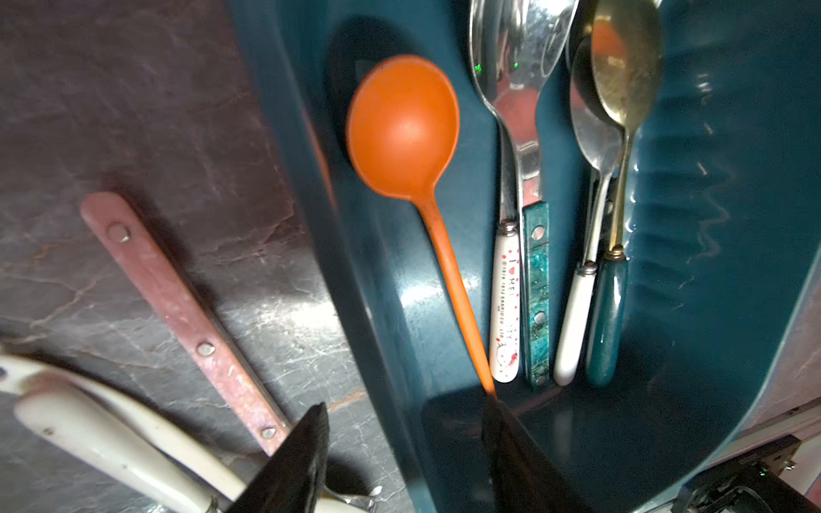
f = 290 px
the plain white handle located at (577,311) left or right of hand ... Right
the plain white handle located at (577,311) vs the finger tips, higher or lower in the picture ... Higher
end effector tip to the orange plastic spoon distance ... 9.3 cm
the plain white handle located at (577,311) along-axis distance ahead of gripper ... 6.1 cm
